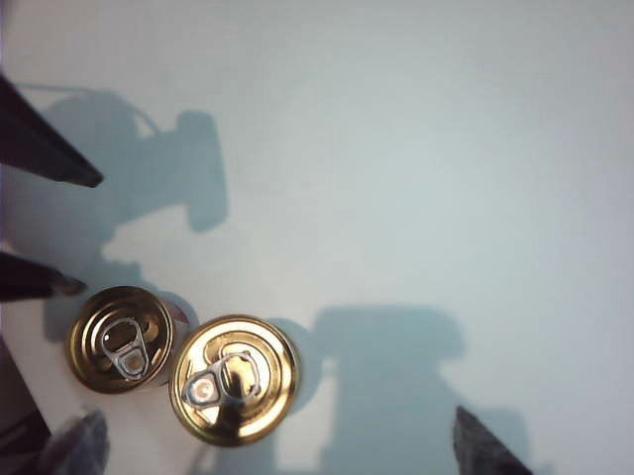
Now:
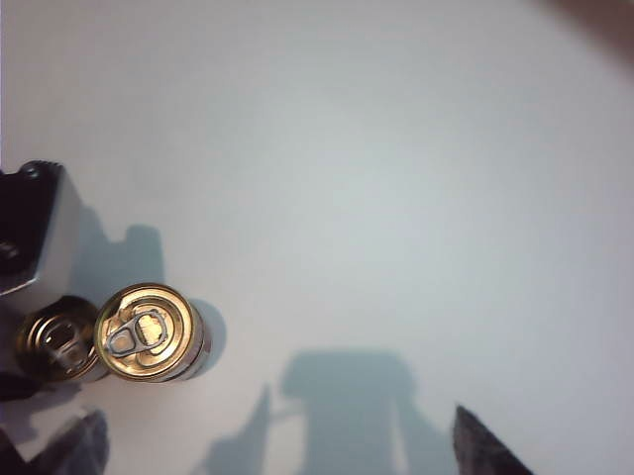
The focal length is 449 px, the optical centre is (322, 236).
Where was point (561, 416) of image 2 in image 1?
out of view
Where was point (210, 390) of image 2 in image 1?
[298, 436]
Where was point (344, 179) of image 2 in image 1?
[487, 181]
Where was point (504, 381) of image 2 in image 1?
out of view
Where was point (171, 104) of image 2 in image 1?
[278, 68]
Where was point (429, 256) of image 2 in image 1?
[596, 298]
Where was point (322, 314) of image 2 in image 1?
[445, 358]
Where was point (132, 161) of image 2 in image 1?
[227, 137]
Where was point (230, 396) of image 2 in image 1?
[321, 447]
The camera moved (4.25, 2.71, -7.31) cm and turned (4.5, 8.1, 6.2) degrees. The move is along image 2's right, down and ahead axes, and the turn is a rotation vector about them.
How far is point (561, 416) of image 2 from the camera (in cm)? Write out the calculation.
Match in image 1: out of view, so can't triangulate
Estimated depth ≈ 32.8 cm
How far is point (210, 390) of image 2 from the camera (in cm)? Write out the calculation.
Match in image 1: (298, 436)
Lens distortion: small
Corrected for the turn = (298, 436) rotated by (-4.5, -8.1, -6.2) degrees = (256, 488)
Disparity in y = 488 - 390 = 98 px
Pixels from centre = 488 - 236 = 252 px
Depth = (focal length · move down - pixels from centre · move ahead) / disparity = (449 · 2.71 - 252 · (-7.31)) / 98 = (1216.79 - (-1842.12)) / 98 = 3058.91 / 98 = 31.2 cm
